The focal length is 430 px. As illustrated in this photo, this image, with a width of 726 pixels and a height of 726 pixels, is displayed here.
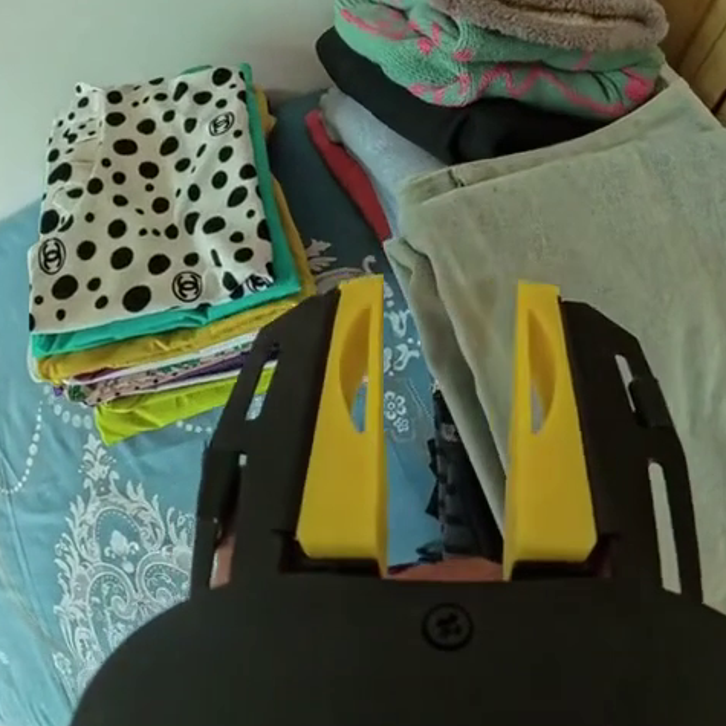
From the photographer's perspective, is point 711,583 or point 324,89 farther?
point 324,89

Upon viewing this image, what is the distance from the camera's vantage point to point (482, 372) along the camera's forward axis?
7.97 inches

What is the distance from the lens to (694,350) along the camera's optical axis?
22.1 centimetres

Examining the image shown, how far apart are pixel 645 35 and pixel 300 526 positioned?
0.494 metres

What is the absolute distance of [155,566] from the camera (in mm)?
575

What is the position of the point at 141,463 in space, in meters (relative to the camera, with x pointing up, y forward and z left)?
(-0.157, 0.610, 0.336)

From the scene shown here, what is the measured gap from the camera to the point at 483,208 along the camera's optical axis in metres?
0.207

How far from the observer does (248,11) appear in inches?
21.11

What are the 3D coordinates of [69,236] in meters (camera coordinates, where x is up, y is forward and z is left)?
(0.127, 0.423, 0.343)

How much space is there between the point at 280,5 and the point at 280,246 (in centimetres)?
44.6

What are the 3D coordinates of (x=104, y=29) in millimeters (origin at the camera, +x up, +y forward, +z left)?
(484, 483, 440)

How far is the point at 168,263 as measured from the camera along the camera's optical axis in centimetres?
45.9

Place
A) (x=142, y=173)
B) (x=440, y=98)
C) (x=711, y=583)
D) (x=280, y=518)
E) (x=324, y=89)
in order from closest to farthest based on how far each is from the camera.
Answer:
(x=280, y=518) < (x=711, y=583) < (x=440, y=98) < (x=142, y=173) < (x=324, y=89)

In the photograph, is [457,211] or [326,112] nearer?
[457,211]

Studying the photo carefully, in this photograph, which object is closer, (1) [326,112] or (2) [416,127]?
(2) [416,127]

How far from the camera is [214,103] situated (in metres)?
0.484

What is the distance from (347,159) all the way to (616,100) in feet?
1.367

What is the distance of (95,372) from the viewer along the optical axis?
474 millimetres

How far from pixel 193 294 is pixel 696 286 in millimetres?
466

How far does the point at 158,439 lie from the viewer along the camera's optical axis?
2.018ft

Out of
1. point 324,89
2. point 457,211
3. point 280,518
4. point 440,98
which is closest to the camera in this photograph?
point 280,518

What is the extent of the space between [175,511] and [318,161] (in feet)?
1.983

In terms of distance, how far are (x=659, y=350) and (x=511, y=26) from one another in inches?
11.02
